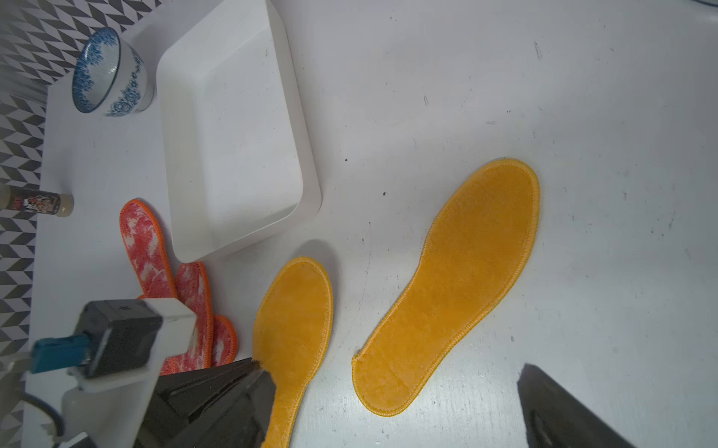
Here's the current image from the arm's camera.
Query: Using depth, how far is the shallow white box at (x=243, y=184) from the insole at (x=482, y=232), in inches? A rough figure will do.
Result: Approximately 11 in.
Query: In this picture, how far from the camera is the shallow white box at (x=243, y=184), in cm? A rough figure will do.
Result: Approximately 31 cm.
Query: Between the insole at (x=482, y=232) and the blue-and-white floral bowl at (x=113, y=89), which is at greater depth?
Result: The blue-and-white floral bowl.
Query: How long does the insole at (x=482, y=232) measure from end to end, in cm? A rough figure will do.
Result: Approximately 24 cm.
